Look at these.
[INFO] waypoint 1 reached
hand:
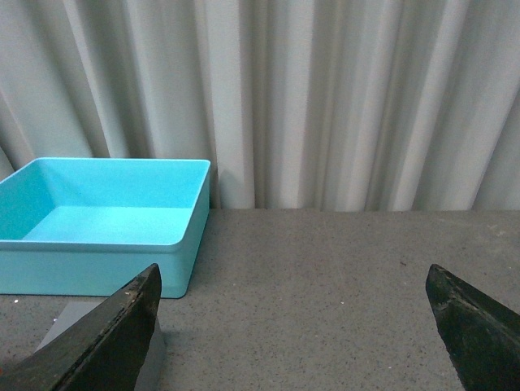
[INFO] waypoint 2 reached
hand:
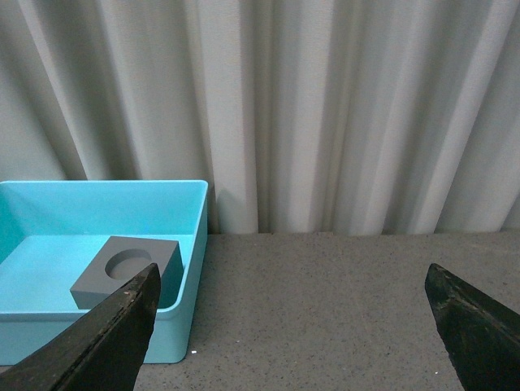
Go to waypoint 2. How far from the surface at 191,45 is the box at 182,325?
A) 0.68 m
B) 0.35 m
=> B) 0.35 m
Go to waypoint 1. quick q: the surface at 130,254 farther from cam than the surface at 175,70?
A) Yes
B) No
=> B) No
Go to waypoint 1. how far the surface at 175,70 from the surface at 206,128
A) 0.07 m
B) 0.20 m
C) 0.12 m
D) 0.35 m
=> C) 0.12 m
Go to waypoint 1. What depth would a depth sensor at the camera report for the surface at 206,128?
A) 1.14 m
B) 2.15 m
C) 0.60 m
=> C) 0.60 m
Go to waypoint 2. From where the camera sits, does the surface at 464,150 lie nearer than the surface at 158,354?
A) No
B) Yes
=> A) No
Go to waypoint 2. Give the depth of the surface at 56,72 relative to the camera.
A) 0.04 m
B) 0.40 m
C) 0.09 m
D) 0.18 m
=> B) 0.40 m
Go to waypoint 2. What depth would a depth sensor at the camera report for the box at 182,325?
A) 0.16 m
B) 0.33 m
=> B) 0.33 m
